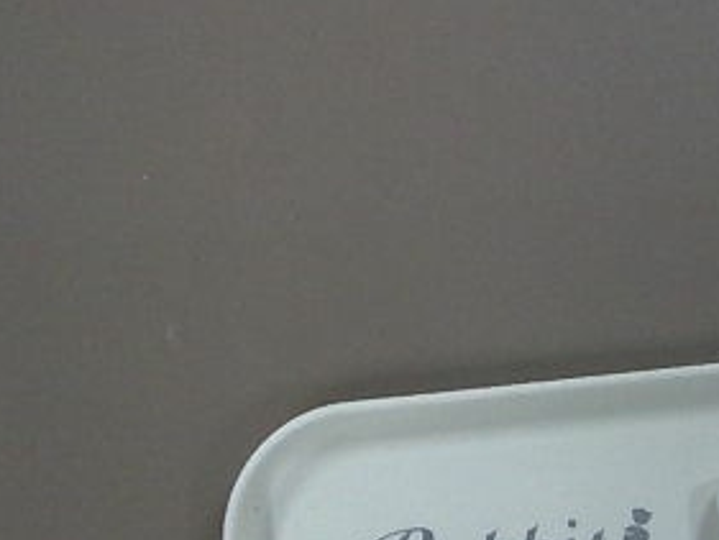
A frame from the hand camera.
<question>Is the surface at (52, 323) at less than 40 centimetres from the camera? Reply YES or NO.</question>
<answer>YES</answer>
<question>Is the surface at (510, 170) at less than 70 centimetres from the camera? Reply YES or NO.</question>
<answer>YES</answer>
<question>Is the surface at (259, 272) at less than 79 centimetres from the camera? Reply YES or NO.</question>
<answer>YES</answer>
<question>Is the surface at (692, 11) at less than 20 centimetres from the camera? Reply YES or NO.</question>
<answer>NO</answer>
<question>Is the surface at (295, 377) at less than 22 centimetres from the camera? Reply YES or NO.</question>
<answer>NO</answer>
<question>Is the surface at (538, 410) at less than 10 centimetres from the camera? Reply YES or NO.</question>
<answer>NO</answer>
